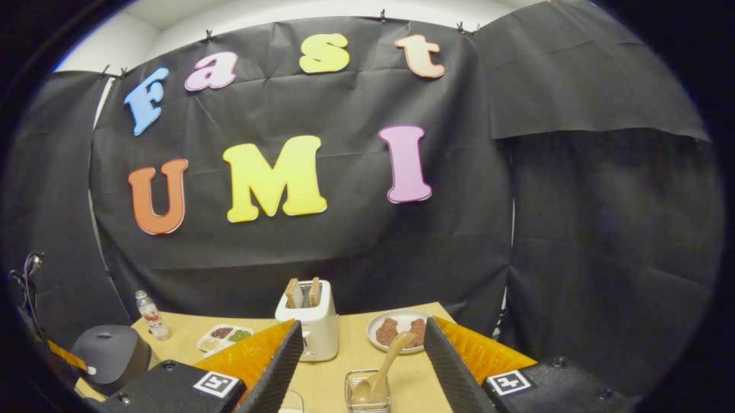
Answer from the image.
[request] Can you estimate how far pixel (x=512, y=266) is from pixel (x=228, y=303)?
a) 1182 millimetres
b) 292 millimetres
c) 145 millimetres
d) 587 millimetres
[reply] a)
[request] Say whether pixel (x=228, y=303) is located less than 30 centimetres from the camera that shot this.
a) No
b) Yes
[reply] a)
